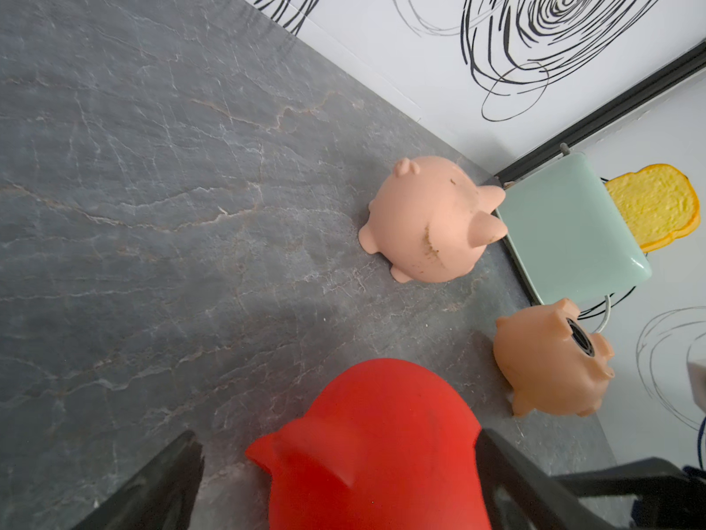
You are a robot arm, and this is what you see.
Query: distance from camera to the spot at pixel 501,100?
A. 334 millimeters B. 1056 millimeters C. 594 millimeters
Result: C.
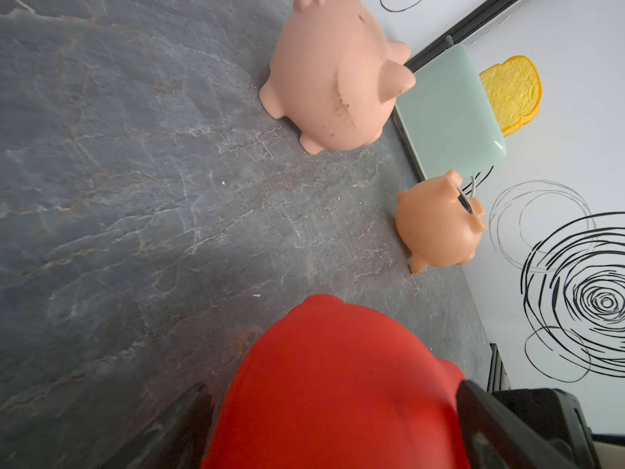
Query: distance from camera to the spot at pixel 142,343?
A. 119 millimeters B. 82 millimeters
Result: A.
